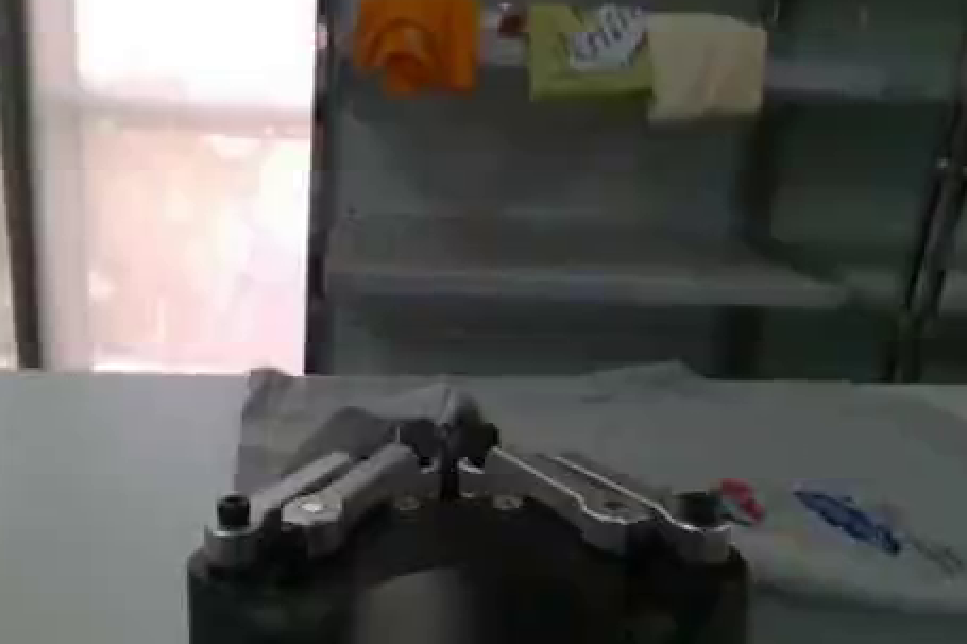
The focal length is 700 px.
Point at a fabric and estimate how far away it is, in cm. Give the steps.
Position in the image: (415, 39)
Endpoints: (355, 40), (477, 40)
Apparent size = 477 - 355 = 122 px
Actual size ≈ 17.9 cm
Distance = focal length · actual size / apparent size = 700 · 17.9 / 122 = 102.7 cm
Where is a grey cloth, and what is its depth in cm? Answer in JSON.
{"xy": [912, 538], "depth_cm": 40.7}
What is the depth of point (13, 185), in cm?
161.8
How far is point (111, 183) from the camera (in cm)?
164.2
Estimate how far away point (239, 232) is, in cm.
167.7
